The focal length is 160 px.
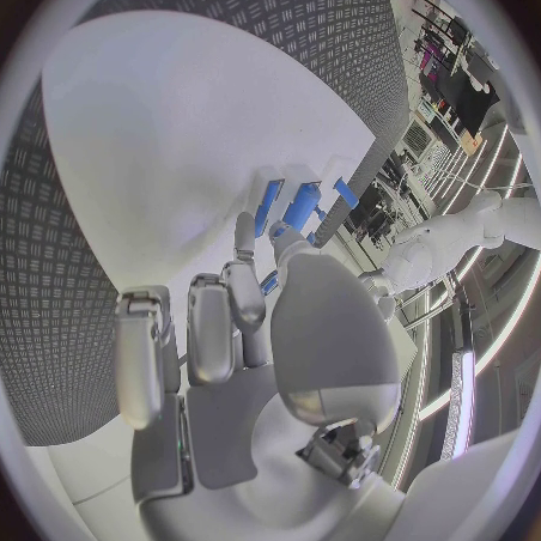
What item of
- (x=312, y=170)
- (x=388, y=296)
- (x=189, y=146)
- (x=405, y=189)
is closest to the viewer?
(x=189, y=146)

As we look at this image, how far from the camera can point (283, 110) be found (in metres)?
0.084

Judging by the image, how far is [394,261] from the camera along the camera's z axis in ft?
1.022

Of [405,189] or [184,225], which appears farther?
[405,189]

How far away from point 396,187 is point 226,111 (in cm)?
84.3

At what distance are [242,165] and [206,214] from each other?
3.6 centimetres

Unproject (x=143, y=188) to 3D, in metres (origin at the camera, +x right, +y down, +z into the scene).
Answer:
(-0.061, -0.032, 0.060)

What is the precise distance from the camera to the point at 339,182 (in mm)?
227

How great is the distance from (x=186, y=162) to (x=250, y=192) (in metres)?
0.059

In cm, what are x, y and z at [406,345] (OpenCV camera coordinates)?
(104.3, 45.9, 93.5)

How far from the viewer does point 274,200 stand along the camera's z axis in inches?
5.23

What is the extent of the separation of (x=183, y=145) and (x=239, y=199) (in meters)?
0.059

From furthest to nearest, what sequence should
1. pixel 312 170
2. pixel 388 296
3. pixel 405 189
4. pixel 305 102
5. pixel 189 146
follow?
pixel 405 189, pixel 388 296, pixel 312 170, pixel 305 102, pixel 189 146

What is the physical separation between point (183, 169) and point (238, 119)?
0.036m

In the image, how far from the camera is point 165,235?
0.088 meters

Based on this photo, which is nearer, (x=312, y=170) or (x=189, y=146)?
(x=189, y=146)

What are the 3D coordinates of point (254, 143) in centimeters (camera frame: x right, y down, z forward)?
(-1.0, -6.4, 9.0)

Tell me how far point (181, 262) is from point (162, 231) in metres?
0.035

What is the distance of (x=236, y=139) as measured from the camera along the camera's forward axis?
8.0 centimetres

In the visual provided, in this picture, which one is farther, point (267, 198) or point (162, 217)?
point (267, 198)

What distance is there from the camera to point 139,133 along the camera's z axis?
0.142 ft

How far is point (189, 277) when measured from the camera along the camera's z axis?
0.455 ft

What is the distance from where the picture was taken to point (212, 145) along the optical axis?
0.238 feet
